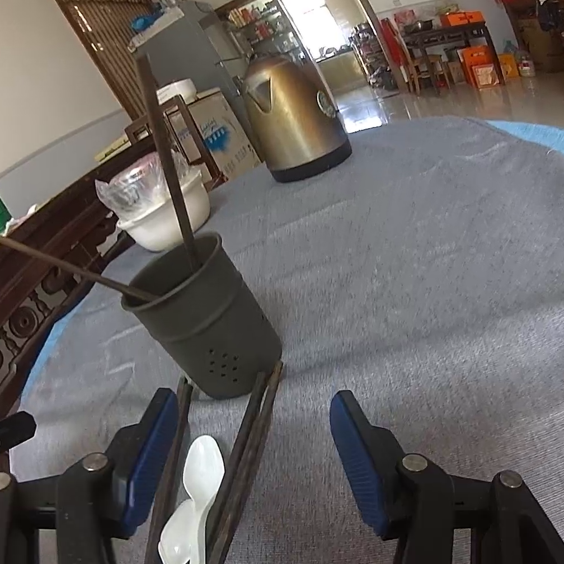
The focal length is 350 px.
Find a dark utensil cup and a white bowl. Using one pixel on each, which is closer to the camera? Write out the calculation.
Dark utensil cup: at (206, 315), depth ≈ 20.9 cm
White bowl: at (153, 230), depth ≈ 55.9 cm
Depths: 20.9 < 55.9
Answer: dark utensil cup
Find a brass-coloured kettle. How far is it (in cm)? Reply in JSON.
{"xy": [302, 139], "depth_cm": 50.1}
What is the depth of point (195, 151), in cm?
163.7
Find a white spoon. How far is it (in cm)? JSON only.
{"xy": [203, 469], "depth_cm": 20.2}
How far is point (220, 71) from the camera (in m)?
2.401
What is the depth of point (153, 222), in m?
0.546
